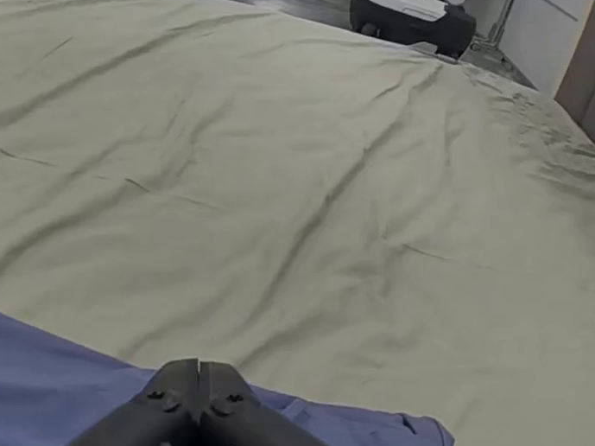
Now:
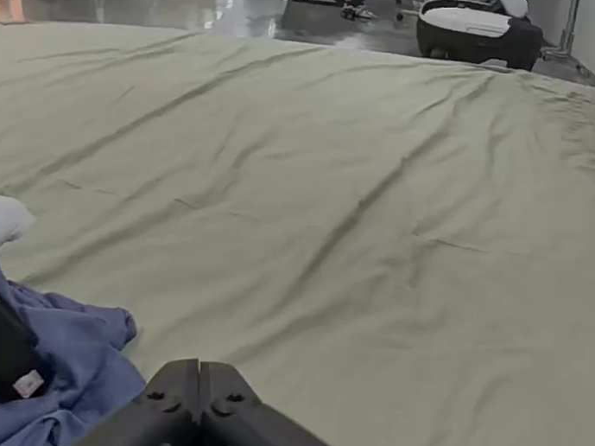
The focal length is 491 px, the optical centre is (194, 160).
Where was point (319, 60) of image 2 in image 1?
[266, 26]
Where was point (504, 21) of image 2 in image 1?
[441, 6]
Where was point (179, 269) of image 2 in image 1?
[138, 267]
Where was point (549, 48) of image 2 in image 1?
[479, 39]
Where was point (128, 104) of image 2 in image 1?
[67, 56]
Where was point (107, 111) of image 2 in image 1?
[44, 62]
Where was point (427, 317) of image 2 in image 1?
[401, 333]
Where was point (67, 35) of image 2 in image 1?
out of view
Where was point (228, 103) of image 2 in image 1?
[177, 65]
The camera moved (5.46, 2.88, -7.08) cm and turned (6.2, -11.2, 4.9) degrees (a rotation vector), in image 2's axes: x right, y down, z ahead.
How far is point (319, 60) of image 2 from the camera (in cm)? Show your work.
In image 1: (266, 26)
Lens distortion: small
Corrected for the turn = (266, 26) rotated by (-6.2, 11.2, -4.9) degrees = (355, 67)
Shift in x = 355 − 319 = 36 px
Pixels from centre = 355 − 194 = 161 px
Depth = (focal length × move right − pixels from centre × move ahead) / shift = (491 × 5.46 − 161 × (-7.08)) / 36 = (2680.86 − (-1139.88)) / 36 = 3820.74 / 36 = 106.1 cm
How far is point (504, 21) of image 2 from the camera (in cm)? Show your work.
In image 1: (441, 6)
Lens distortion: too large to triangulate
Depth ≈ 226.4 cm
